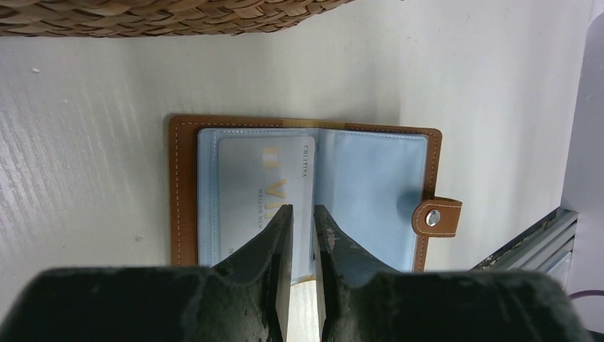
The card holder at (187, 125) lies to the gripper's left.
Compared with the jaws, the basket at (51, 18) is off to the left.
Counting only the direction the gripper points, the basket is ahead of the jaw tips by 0.006 meters.
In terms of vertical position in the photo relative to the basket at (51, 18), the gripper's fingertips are further down.
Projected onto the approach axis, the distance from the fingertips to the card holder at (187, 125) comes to 0.027 meters.
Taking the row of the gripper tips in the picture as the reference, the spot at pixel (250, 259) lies below it.
